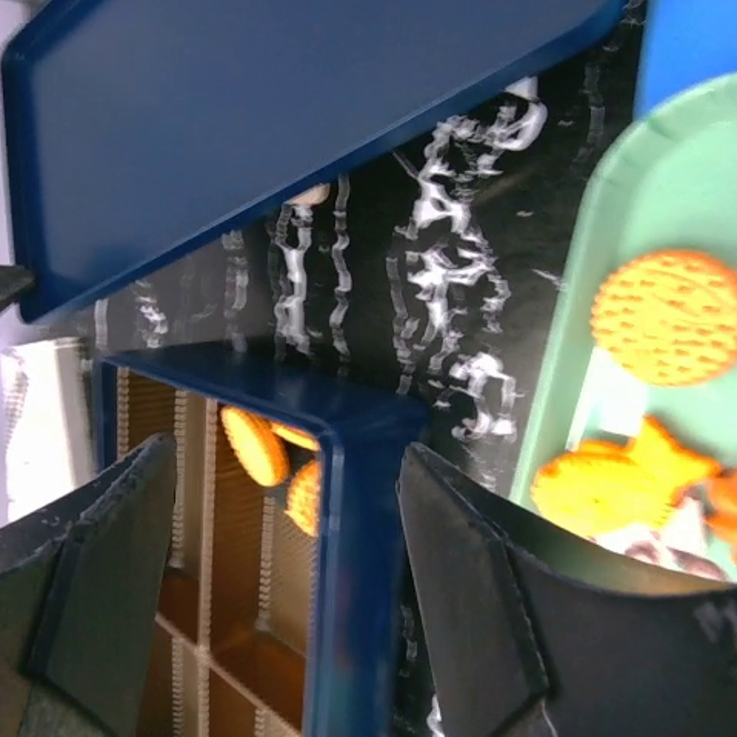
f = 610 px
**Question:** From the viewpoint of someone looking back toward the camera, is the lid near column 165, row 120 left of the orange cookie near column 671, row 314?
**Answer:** no

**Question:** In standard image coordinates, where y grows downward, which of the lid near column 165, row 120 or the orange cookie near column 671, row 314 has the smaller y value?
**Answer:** the lid

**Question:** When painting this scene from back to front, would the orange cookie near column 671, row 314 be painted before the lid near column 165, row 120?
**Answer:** no

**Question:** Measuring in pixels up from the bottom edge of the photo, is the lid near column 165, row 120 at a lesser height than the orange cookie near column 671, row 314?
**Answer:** no

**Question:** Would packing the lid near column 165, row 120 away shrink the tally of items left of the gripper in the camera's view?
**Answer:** yes

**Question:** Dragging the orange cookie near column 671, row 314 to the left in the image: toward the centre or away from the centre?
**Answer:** toward the centre

